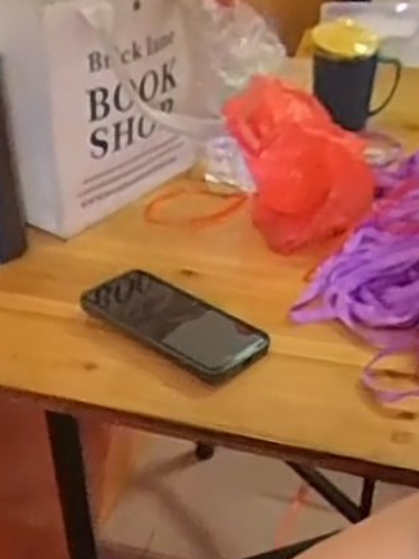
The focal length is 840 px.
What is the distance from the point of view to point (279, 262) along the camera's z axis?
827 millimetres

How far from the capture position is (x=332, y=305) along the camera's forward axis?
73.8cm

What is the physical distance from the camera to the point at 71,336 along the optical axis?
2.371ft

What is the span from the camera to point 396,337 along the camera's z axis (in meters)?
0.706

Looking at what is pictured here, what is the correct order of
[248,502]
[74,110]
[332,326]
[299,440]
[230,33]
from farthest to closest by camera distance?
[248,502]
[230,33]
[74,110]
[332,326]
[299,440]

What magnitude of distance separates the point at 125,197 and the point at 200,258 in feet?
0.481

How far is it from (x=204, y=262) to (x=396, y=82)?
426 millimetres

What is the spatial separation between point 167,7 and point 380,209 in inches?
11.33

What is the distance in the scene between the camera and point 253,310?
761 millimetres

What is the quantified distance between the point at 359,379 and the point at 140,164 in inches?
15.04

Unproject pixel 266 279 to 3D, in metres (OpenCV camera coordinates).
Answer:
(0.054, 0.001, 0.800)

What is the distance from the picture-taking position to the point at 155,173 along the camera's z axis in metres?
0.954

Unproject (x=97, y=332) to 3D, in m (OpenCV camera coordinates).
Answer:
(-0.097, 0.046, 0.722)

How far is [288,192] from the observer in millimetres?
917

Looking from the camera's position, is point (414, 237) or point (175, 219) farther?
point (175, 219)

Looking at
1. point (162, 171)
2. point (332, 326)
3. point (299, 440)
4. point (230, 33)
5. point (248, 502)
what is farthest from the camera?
point (248, 502)

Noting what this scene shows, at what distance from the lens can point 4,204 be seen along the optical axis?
32.65 inches

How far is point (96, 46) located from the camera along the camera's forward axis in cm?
79.7

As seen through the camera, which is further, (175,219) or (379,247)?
(175,219)

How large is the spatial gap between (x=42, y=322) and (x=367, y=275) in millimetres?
294

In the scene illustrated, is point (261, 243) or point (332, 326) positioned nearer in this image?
point (332, 326)

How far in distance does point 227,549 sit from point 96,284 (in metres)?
0.867

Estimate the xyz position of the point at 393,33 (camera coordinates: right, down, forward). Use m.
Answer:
(0.425, -0.566, 2.046)
